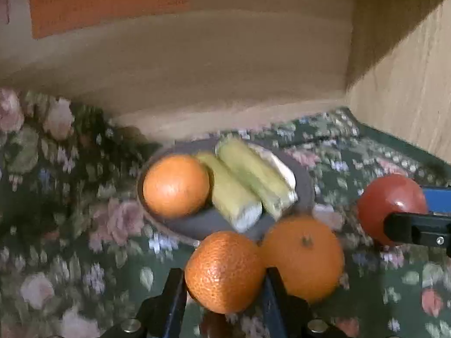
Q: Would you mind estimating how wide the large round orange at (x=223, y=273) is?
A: 3.2 cm
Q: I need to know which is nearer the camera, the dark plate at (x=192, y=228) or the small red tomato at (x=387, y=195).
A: The small red tomato
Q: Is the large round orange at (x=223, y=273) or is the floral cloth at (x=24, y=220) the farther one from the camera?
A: The floral cloth
